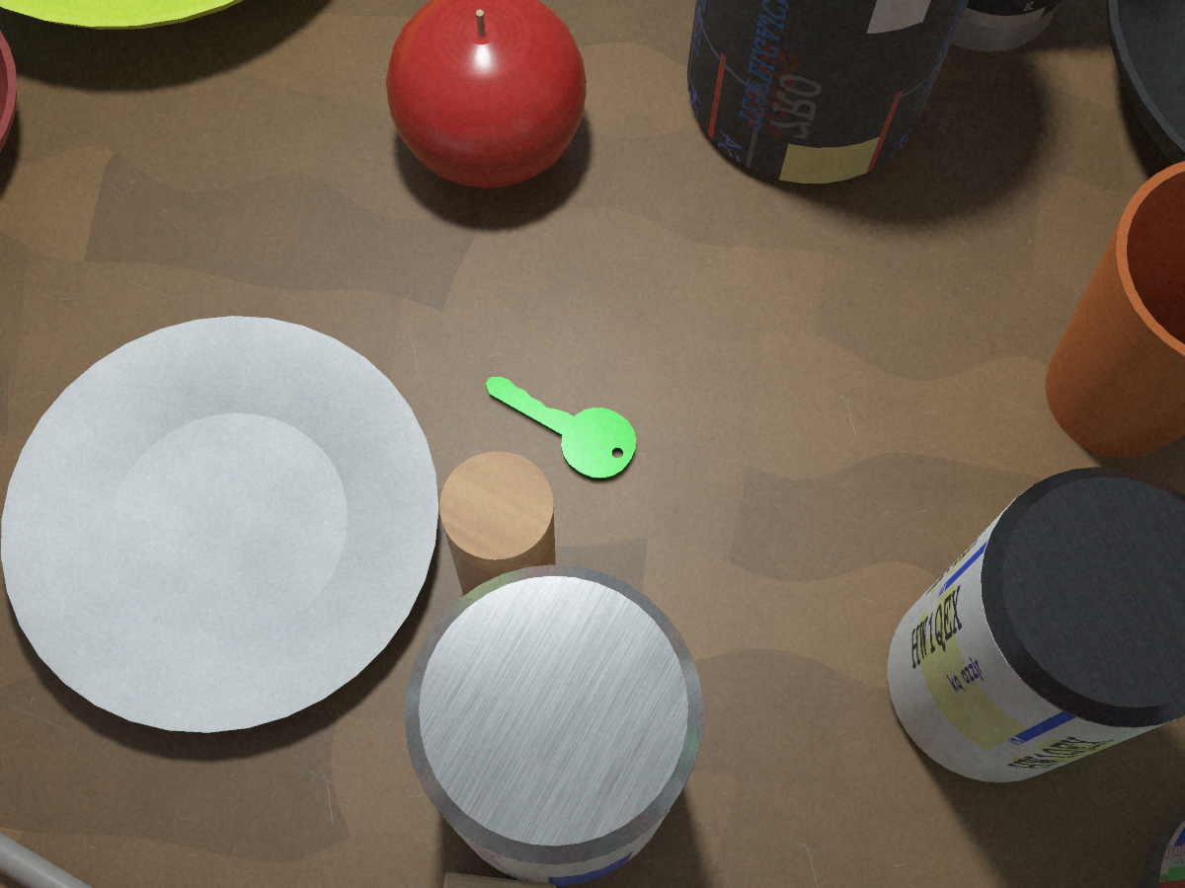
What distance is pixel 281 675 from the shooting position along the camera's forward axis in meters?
0.452

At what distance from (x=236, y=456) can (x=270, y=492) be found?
0.058ft

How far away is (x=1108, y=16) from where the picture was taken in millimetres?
503

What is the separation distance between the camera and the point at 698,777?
45.5 cm

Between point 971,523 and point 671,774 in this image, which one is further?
point 971,523

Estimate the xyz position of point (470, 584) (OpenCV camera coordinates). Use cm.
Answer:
(-3.6, 4.2, 42.6)

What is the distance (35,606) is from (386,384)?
13.2 cm

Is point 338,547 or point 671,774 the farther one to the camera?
point 338,547

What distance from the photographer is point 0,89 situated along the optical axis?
20.44 inches

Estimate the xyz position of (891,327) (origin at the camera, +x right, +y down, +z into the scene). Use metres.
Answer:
(0.106, -0.041, 0.509)

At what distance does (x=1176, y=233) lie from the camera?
451 mm

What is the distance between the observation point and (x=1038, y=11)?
530 mm

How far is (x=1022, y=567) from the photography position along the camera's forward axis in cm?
35.4

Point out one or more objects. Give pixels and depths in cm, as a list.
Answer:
- can (554, 721): 35.1 cm

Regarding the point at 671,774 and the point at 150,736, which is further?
the point at 150,736

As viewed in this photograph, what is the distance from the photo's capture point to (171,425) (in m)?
0.488

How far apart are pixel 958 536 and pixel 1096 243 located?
0.413 feet

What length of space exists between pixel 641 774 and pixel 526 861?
0.113 ft
